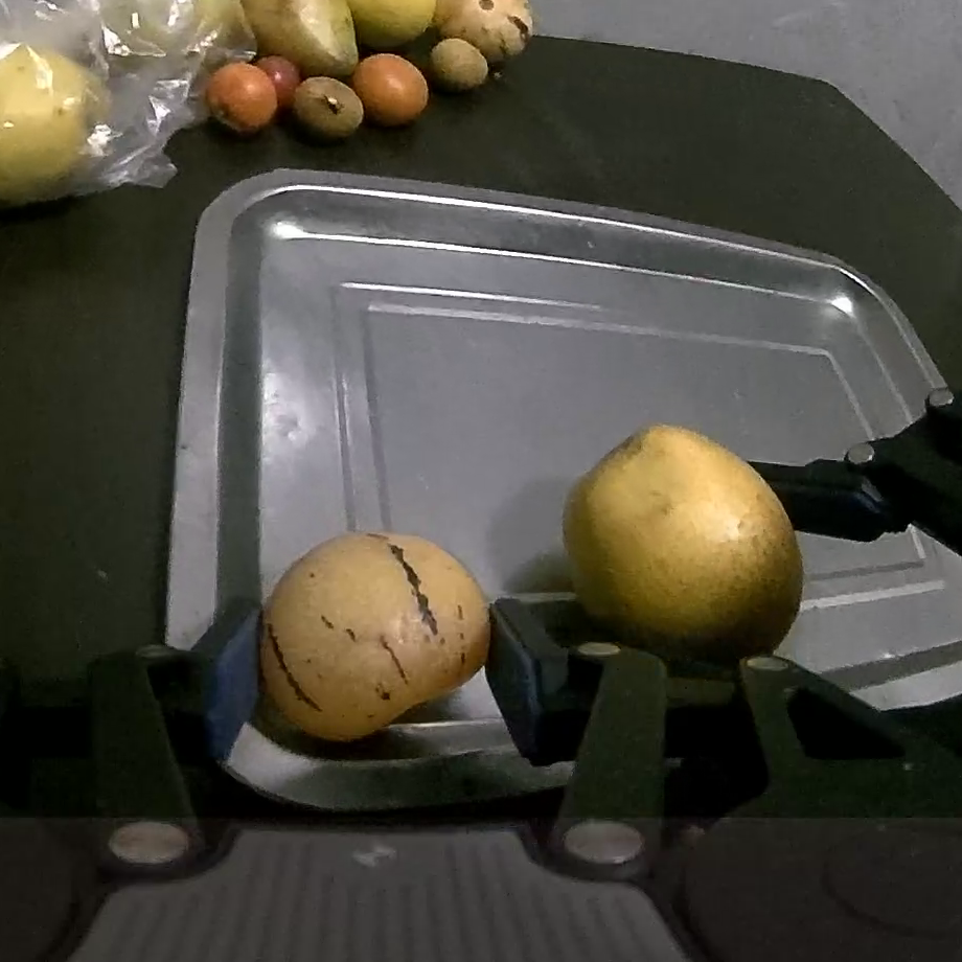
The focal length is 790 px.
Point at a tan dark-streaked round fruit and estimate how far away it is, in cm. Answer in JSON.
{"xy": [372, 627], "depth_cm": 13.8}
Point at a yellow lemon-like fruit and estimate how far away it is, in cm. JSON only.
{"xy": [6, 127], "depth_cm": 21.8}
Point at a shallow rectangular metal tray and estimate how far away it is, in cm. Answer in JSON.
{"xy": [419, 359], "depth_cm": 24.3}
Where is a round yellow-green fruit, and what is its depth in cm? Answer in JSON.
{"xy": [681, 543], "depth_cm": 15.9}
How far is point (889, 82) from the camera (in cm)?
52.8
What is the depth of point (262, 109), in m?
0.29
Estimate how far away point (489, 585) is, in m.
0.20
